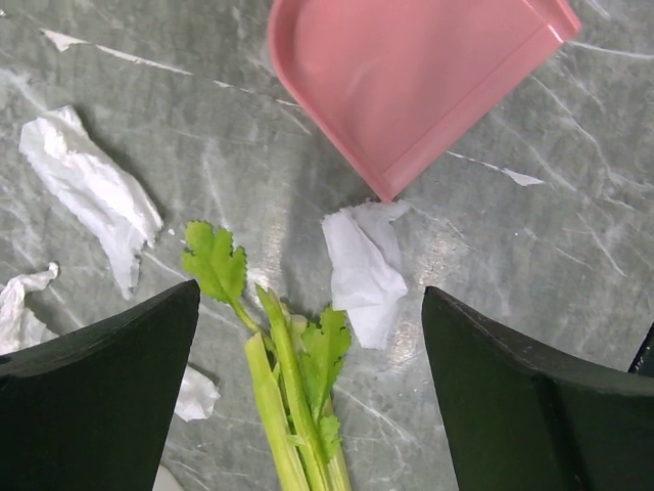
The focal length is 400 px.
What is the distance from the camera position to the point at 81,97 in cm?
25.4

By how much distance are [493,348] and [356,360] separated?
197 millimetres

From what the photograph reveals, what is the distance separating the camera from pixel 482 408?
0.298 ft

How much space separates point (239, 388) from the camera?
0.288 metres

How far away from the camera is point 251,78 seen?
0.245m

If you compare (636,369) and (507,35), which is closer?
(507,35)

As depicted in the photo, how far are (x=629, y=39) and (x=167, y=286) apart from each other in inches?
12.71

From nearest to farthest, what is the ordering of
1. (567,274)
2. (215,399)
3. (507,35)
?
(507,35) → (567,274) → (215,399)

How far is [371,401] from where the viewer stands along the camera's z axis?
283 mm

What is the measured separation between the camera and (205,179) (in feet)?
0.851

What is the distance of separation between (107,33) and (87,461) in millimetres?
256

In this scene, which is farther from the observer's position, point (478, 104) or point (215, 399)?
point (215, 399)

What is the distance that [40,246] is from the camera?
0.276 metres

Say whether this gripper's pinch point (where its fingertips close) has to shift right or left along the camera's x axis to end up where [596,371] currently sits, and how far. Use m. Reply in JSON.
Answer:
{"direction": "right", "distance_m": 0.058}

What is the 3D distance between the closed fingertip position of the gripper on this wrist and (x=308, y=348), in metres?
0.120

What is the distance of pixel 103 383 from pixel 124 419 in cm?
1.5

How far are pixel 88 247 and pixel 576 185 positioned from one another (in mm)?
323

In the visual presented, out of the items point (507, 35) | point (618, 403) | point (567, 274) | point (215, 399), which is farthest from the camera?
point (215, 399)

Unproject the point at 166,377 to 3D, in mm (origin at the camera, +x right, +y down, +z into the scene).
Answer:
(-48, 39, 121)

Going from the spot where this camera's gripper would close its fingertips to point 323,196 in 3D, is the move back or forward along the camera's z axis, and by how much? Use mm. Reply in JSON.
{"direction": "forward", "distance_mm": 107}

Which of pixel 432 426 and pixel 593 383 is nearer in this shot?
pixel 593 383

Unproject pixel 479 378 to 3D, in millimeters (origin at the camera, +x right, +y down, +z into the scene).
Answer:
(36, 31, 93)

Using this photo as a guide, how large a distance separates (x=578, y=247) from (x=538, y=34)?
131mm

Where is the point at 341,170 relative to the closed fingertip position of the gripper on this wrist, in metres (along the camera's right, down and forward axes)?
(0.016, -0.067, 0.103)

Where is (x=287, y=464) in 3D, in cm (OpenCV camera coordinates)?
(-2.5, 14.3, 26.2)

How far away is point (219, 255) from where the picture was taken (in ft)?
0.869

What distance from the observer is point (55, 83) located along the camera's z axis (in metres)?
0.253
